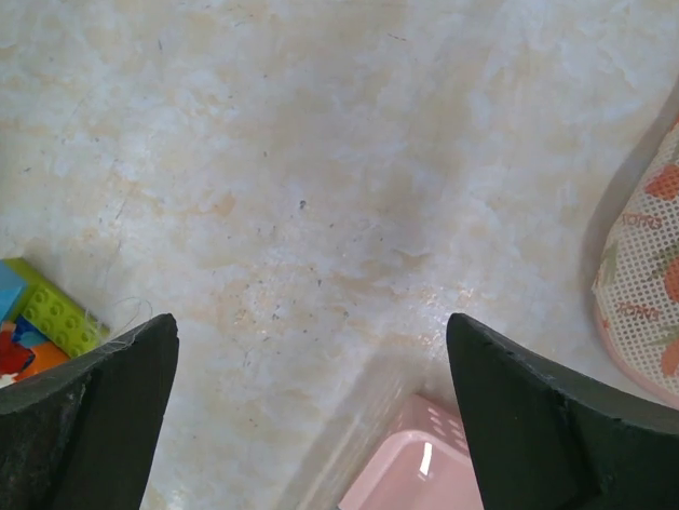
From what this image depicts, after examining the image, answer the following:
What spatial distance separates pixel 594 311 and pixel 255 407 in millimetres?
245

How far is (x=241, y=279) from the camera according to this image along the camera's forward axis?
33.9 cm

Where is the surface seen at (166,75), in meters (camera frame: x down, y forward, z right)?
(-0.131, 0.335, -0.126)

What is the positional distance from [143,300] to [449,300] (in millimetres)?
226

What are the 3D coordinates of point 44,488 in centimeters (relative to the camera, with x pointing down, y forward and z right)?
(3.8, 7.4, -4.8)

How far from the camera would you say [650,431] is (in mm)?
61

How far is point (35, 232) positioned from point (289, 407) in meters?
0.241

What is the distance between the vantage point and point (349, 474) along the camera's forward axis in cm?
33.9

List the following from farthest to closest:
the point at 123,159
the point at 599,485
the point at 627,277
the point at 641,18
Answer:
the point at 123,159 > the point at 641,18 > the point at 627,277 > the point at 599,485

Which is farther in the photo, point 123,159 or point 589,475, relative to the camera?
point 123,159

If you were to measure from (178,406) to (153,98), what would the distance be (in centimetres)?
23.1

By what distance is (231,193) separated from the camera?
1.100 ft

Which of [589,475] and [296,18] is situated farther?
[296,18]

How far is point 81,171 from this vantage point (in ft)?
1.142

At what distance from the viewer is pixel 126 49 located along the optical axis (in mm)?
337

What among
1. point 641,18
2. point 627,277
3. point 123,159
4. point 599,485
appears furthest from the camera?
point 123,159

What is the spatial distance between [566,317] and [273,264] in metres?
0.202

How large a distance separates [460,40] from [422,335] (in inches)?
7.84

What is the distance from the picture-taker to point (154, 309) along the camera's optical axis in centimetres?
34.8

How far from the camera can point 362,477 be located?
32.1cm

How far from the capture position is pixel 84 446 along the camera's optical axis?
8.6cm

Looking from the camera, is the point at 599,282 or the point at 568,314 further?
the point at 568,314

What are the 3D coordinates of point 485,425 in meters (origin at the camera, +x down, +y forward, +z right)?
(0.042, 0.115, 0.036)
